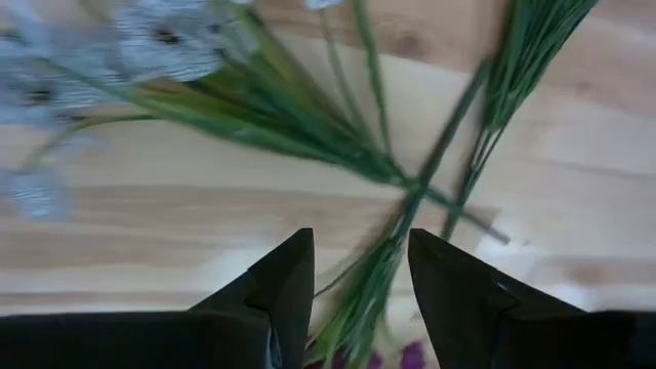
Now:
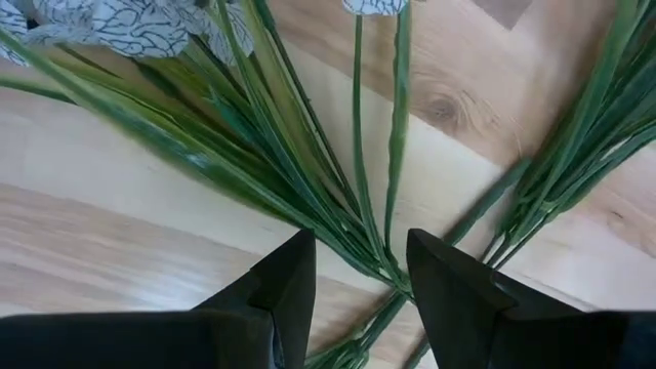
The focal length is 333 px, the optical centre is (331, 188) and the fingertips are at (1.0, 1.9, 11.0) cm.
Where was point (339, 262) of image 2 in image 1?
[358, 183]
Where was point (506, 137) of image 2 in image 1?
[467, 49]
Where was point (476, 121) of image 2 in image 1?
[438, 44]
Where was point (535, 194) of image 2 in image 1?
[501, 88]
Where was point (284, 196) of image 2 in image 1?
[304, 142]
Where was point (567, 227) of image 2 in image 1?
[543, 106]
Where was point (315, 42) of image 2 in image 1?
[295, 24]
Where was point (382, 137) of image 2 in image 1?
[364, 80]
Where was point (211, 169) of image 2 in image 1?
[252, 137]
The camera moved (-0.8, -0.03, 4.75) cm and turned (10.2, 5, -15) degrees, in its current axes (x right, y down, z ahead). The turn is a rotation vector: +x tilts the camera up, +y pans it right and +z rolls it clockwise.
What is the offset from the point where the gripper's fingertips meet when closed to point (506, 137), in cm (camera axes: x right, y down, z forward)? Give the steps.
In image 1: (467, 49)
Lens distortion: small
With the camera's turn undone = (467, 49) rotated by (-10.2, -5, 15) degrees = (450, 150)
Parallax in x = 450 - 506 = -56 px
Pixels from centre = 450 - 331 = 119 px
Depth = (focal length * move right - pixels from centre * move ahead) / parallax = (333 * (-0.8) - 119 * 4.75) / (-56) = (-266.4 - 565.25) / (-56) = -831.65 / (-56) = 14.9 cm
Right of the camera = (x - centre x) * depth / focal length = (506 - 331) * 14.9 / 333 = 7.8 cm
Down from the camera = (y - centre y) * depth / focal length = (137 - 188) * 14.9 / 333 = -2.3 cm
From the fingertips = (right, down, depth) - fingertips = (7.8, -2.3, 14.9) - (1.0, 1.9, 11.0) = (6.8, -4.2, 3.9) cm
If I closed now, would that point be between the fingertips? no
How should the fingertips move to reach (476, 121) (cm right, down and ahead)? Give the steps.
In image 1: (438, 44)
Lens distortion: small
With the camera's turn undone = (438, 44) rotated by (-10.2, -5, 15) degrees = (426, 138)
Parallax in x = 426 - 476 = -50 px
Pixels from centre = 426 - 331 = 95 px
Depth = (focal length * move right - pixels from centre * move ahead) / parallax = (333 * (-0.8) - 95 * 4.75) / (-50) = (-266.4 - 451.25) / (-50) = -717.65 / (-50) = 14.4 cm
Right of the camera = (x - centre x) * depth / focal length = (476 - 331) * 14.4 / 333 = 6.3 cm
Down from the camera = (y - centre y) * depth / focal length = (121 - 188) * 14.4 / 333 = -2.9 cm
From the fingertips = (right, down, depth) - fingertips = (6.3, -2.9, 14.4) - (1.0, 1.9, 11.0) = (5.3, -4.8, 3.4) cm
If I closed now, would that point be between the fingertips? no
